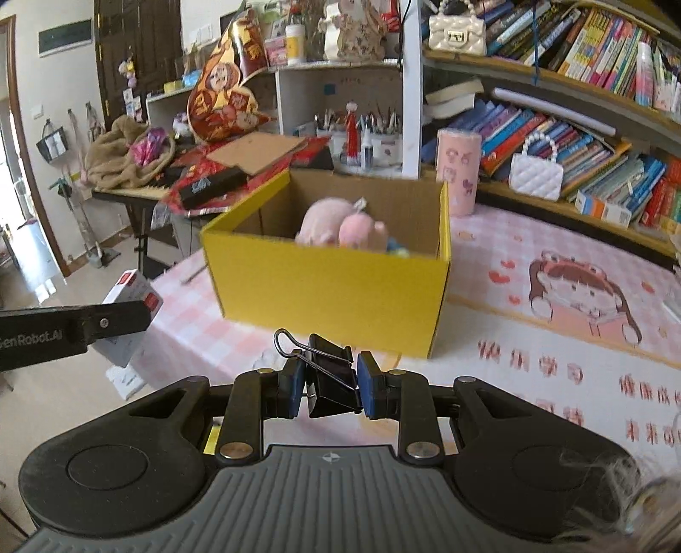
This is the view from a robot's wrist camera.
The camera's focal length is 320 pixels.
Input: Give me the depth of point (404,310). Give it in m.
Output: 0.282
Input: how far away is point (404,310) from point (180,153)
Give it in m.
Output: 1.043
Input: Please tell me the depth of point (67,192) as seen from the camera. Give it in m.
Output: 1.660
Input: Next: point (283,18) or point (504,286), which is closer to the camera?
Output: point (504,286)
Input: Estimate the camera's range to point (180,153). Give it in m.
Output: 0.982
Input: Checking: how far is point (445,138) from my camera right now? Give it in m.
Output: 0.520
